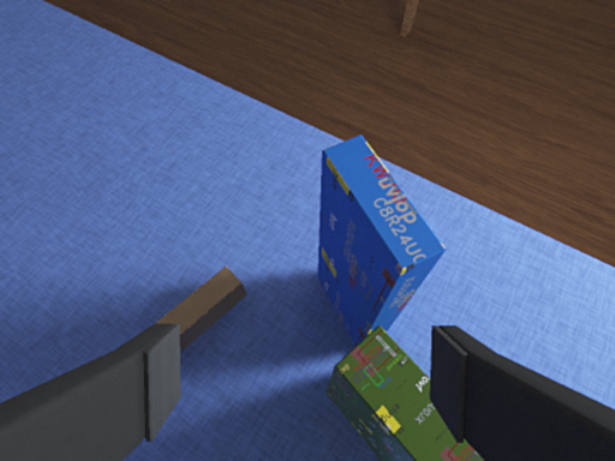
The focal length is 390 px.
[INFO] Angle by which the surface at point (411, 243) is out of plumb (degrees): 90°
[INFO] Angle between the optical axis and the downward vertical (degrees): 28°
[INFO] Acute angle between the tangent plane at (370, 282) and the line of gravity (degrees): 0°
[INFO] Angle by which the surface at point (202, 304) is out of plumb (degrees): 89°
